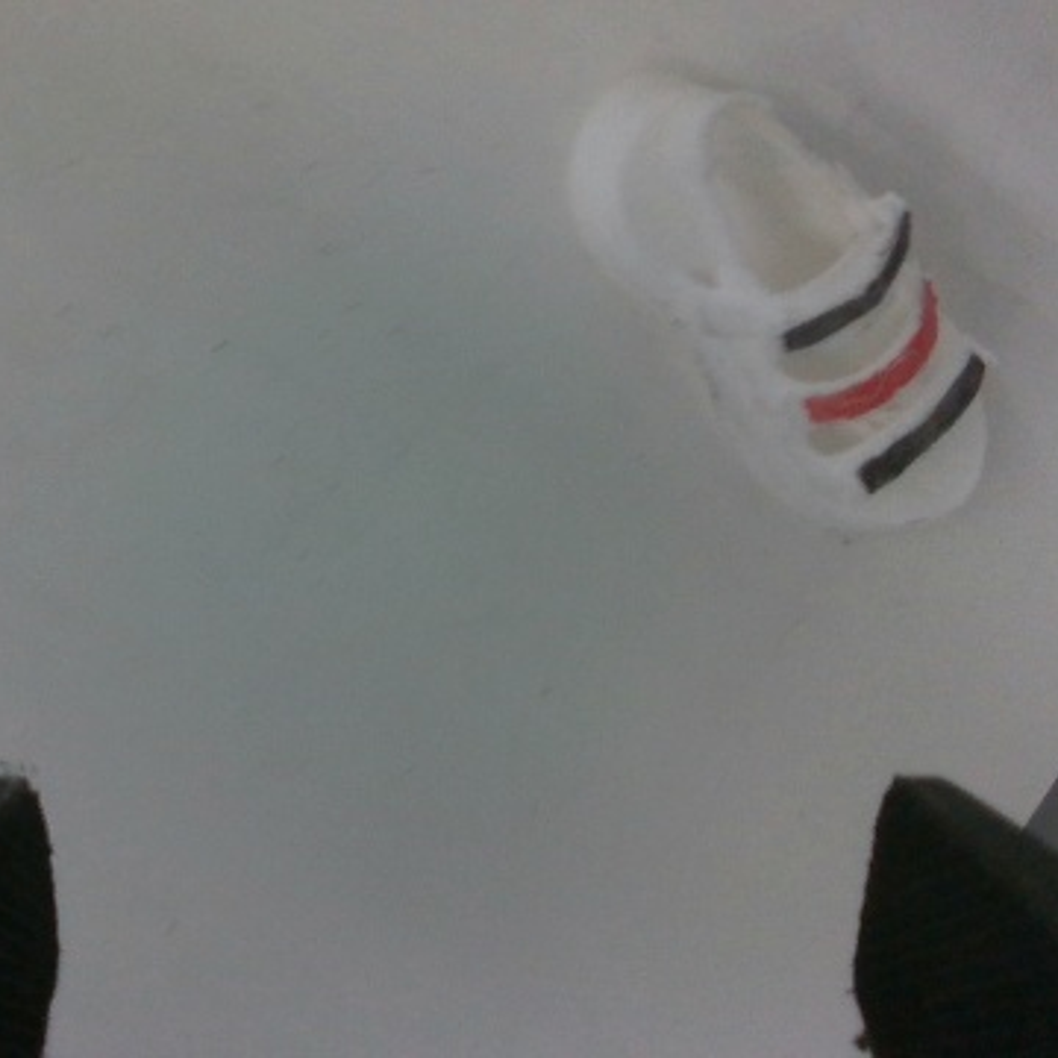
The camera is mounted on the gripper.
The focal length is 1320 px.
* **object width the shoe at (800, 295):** 5.7 centimeters
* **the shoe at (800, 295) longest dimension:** 12.9 centimeters
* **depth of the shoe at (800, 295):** 27.5 centimeters
